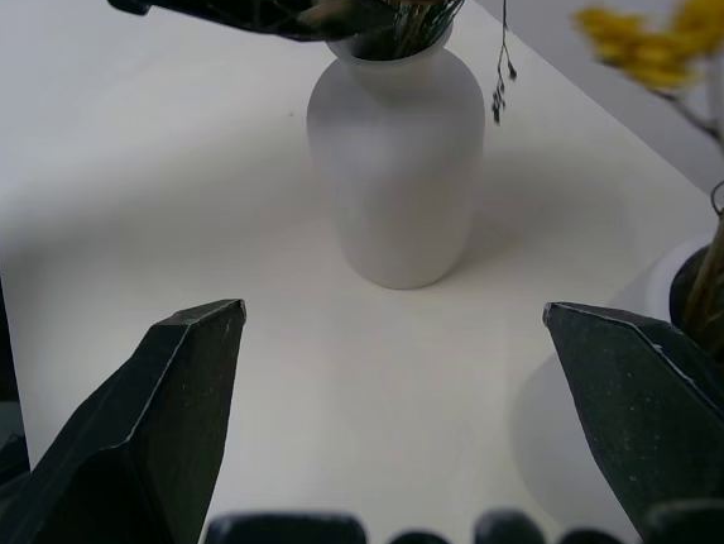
Prompt: Using depth, how far is the point at <379, 308> from the point at <700, 306>, in inches?
Response: about 6.6 inches

Prompt: Could you check if the point at <590, 418> is closer to the camera than 4 inches? Answer yes or no.
Response: yes

Prompt: What depth does the camera see the point at <379, 308> at, in inches?
Response: about 11.0 inches

Prompt: Tell me the distance from the viewpoint to the point at <700, 306>. (Unit: inches)
Response: about 5.3 inches

Prompt: How far away does the point at <686, 399> sit from the point where this was shot, in inches?
Response: about 2.6 inches

